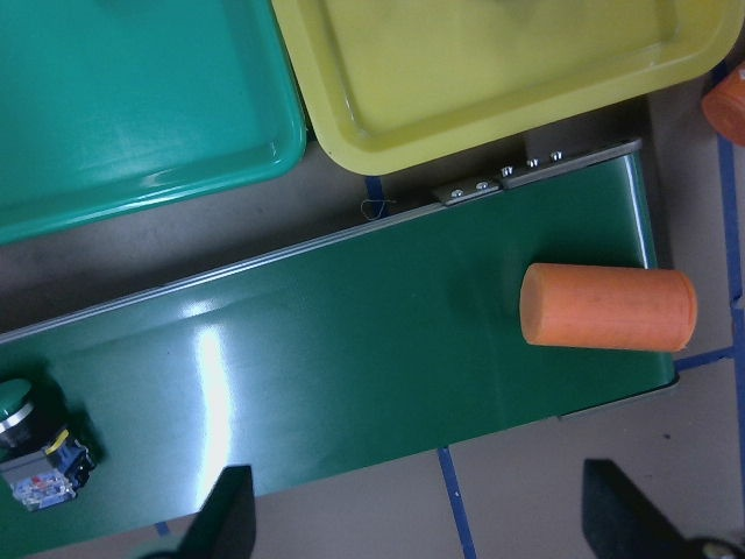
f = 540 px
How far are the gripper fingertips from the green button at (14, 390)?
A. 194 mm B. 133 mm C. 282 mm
C.
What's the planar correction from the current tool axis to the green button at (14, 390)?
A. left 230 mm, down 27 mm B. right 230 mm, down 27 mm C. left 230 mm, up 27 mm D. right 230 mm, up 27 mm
A.
